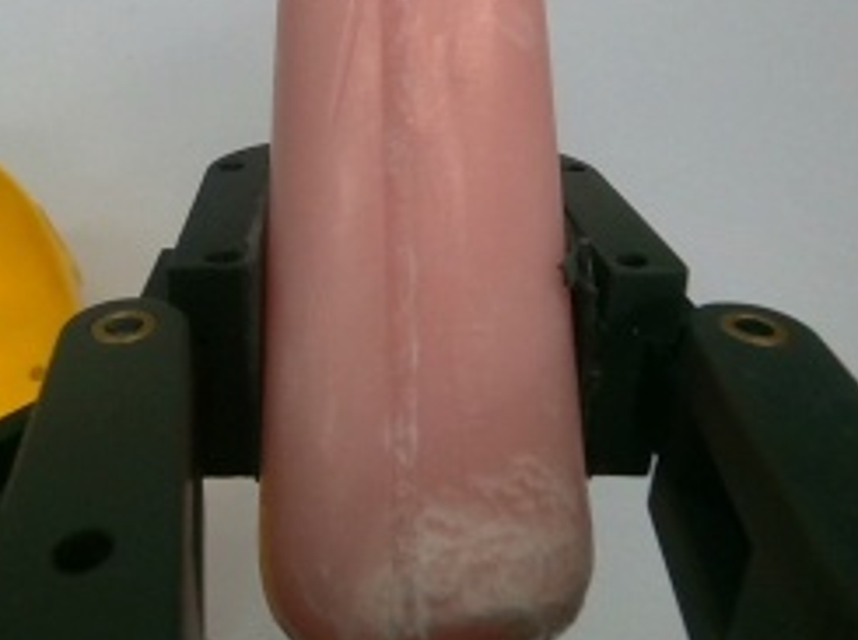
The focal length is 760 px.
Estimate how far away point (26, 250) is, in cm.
18.7
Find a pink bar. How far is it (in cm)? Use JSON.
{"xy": [425, 501], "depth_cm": 7.0}
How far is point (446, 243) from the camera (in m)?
0.079
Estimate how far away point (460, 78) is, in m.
0.084
